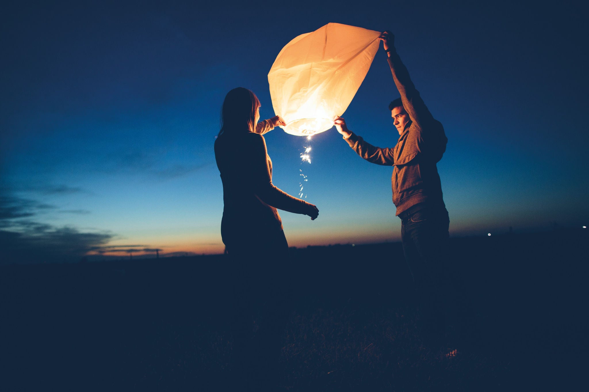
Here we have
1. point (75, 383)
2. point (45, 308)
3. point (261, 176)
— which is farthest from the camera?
point (45, 308)

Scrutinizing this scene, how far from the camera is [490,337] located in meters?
2.64

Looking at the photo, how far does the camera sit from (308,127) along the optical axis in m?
2.48

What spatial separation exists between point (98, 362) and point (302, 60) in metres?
3.35

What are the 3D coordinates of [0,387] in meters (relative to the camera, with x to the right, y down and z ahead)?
(-2.42, 1.58, 2.08)

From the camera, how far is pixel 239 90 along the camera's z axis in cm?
193

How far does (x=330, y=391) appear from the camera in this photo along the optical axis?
1.86m

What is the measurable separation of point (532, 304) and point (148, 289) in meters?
7.75

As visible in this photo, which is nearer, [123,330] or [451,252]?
[451,252]

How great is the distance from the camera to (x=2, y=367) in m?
2.41

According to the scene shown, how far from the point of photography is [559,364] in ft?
7.06

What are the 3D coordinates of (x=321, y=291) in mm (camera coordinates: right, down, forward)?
(546, 1959, 5195)

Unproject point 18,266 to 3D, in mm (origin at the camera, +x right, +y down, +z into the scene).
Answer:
(-25737, 6538, 23594)

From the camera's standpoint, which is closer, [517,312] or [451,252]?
[451,252]

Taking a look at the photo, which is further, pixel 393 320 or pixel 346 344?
pixel 393 320

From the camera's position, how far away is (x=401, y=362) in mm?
2186

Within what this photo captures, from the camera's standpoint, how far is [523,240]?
62.4 ft

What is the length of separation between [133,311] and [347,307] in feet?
11.4

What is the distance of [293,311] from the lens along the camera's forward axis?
363 centimetres

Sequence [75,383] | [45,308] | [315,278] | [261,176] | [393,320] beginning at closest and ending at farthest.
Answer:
[261,176]
[75,383]
[393,320]
[45,308]
[315,278]

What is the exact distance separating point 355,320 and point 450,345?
1.07m

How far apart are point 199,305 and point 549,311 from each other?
517 cm

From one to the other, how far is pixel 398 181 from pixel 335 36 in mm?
1478
